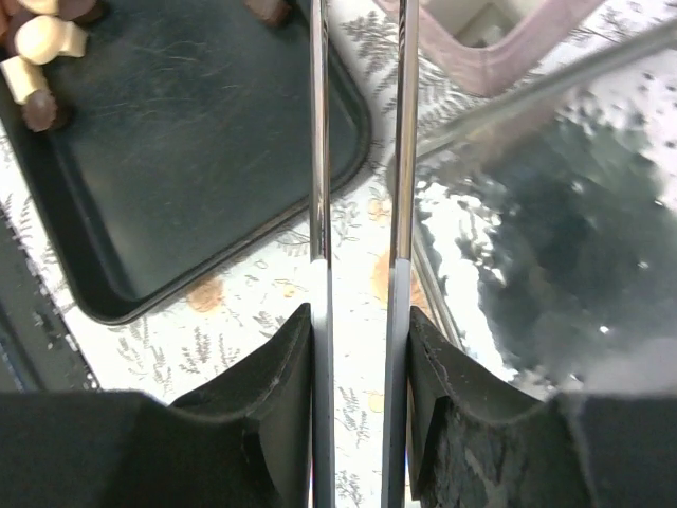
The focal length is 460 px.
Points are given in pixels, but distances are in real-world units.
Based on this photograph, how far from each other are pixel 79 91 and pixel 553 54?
1.099 ft

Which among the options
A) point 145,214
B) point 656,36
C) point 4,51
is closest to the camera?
point 656,36

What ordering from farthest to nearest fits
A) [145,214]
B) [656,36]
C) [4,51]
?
1. [4,51]
2. [145,214]
3. [656,36]

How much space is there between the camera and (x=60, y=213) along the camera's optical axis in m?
0.34

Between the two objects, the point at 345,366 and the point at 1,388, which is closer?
the point at 345,366

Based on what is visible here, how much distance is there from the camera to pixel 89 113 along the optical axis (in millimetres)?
354

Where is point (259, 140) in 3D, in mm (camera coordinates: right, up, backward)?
(-52, 75, -307)

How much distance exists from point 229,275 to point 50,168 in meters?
0.17

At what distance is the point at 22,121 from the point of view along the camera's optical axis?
0.36 meters

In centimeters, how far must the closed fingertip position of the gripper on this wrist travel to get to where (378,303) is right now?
13.0

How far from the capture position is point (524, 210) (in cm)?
24.8

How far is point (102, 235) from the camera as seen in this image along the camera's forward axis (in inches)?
13.69

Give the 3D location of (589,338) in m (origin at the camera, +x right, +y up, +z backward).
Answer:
(0.135, -0.045, -0.236)

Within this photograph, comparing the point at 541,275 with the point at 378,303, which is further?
the point at 378,303

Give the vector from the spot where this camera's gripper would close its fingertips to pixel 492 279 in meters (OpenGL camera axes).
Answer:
(0.079, 0.005, -0.104)

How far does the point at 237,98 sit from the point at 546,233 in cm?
21.5

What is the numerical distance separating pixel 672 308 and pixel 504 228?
94mm

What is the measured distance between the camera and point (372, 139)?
0.28m

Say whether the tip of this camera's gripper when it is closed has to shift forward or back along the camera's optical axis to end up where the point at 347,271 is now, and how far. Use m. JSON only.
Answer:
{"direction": "forward", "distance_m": 0.136}

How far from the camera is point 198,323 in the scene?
320 mm

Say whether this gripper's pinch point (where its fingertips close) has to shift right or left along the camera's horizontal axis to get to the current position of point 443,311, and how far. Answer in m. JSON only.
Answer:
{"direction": "right", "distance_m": 0.053}

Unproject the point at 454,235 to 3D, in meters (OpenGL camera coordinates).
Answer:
(0.067, 0.011, -0.260)

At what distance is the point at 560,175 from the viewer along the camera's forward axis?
0.24 metres

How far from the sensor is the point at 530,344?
24.5 cm

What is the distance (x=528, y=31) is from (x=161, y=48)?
24.8 cm

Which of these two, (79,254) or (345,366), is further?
(79,254)

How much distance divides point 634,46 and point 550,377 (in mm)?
182
